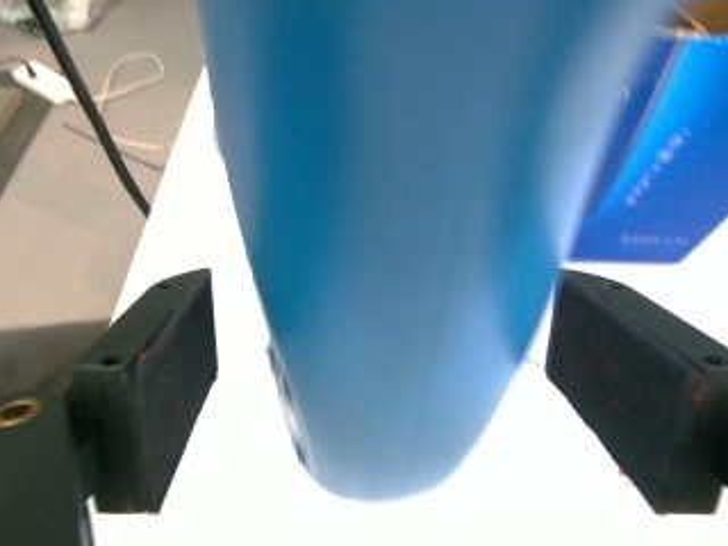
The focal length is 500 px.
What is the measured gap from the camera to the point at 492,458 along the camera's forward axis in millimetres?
266

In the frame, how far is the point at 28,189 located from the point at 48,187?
5.0cm

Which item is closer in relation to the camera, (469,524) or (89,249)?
(469,524)

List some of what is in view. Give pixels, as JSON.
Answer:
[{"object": "blue bottle", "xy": [390, 228]}]

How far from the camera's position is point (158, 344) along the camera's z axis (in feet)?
0.238

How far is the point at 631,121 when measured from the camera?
0.842 feet

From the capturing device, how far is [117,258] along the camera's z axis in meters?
1.124

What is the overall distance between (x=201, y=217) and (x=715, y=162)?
31.9 centimetres

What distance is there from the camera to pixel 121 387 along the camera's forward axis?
0.063 m

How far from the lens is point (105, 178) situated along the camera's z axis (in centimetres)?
128.6

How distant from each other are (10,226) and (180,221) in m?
1.105

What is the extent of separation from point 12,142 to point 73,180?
275mm

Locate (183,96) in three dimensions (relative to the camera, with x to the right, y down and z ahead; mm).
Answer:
(-559, -545, 1493)

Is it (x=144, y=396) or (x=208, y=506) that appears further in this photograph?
(x=208, y=506)

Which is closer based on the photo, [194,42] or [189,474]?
[189,474]

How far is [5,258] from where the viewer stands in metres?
1.105

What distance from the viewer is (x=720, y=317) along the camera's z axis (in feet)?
1.107

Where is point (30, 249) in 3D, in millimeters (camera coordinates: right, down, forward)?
(-791, -57, 1124)
